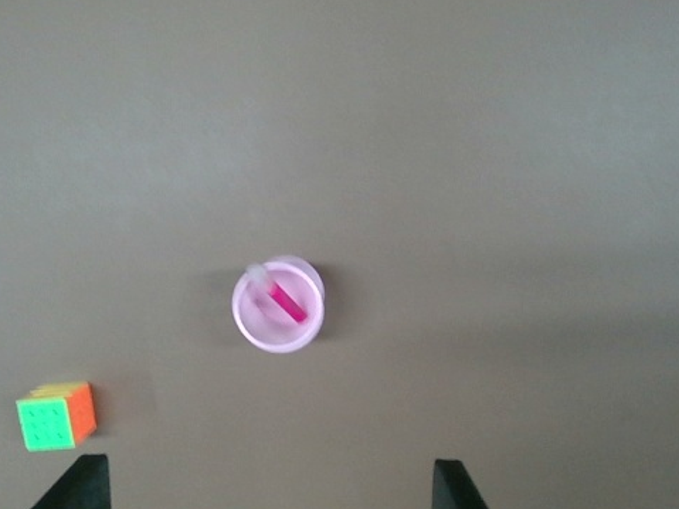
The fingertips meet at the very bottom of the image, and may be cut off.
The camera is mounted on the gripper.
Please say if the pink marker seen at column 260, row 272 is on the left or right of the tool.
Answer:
left
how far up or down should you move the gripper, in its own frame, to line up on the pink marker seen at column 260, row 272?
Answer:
up 0.039 metres
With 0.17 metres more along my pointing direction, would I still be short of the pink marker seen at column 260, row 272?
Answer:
yes
